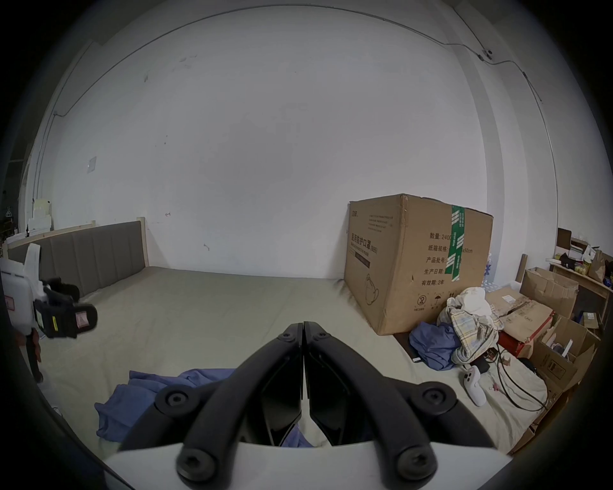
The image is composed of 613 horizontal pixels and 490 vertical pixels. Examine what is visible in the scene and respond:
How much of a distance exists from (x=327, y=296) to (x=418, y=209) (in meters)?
0.593

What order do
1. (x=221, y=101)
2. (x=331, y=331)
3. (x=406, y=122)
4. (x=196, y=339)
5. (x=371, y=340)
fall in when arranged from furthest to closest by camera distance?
(x=406, y=122) > (x=221, y=101) > (x=331, y=331) > (x=371, y=340) > (x=196, y=339)

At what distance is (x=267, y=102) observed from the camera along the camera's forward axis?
93.8 centimetres

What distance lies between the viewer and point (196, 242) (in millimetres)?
1091

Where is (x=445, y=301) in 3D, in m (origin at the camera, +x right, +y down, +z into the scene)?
(0.547, 0.221, 0.558)

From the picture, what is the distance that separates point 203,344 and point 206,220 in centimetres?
83.9

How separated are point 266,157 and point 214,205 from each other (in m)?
0.453

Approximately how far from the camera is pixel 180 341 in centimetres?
44.3

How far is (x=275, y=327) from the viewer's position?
0.606m

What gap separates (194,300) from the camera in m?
0.721

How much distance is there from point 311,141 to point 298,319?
994mm

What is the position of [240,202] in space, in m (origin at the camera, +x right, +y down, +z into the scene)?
(-0.412, -0.271, 1.060)

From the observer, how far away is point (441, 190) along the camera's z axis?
1092mm

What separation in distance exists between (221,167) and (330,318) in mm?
1071

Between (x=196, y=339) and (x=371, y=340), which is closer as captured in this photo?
(x=196, y=339)

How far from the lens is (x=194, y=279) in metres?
0.947

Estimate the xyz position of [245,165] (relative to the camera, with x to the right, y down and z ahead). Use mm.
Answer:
(-382, -499, 1018)

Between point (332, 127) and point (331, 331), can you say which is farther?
point (332, 127)

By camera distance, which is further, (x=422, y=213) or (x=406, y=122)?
(x=406, y=122)

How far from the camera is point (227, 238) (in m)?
1.098

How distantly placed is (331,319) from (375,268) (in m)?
0.267

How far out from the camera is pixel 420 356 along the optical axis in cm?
43.6

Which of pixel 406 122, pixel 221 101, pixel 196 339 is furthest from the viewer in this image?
pixel 406 122
